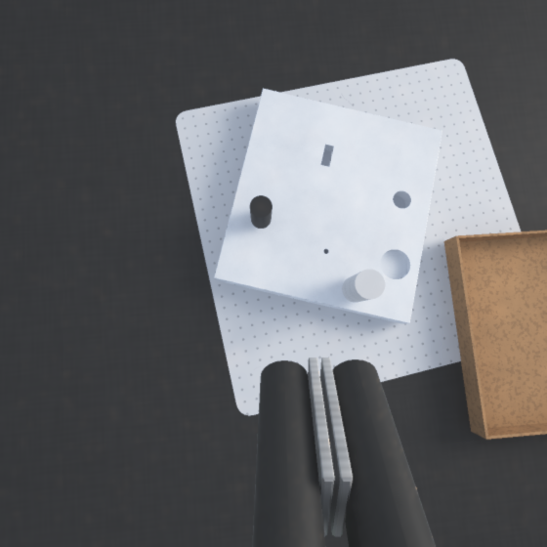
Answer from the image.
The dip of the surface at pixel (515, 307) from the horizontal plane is 0 degrees.
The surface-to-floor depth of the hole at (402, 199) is 14 mm.
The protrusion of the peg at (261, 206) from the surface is 36 mm.
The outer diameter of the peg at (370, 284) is 25 mm.
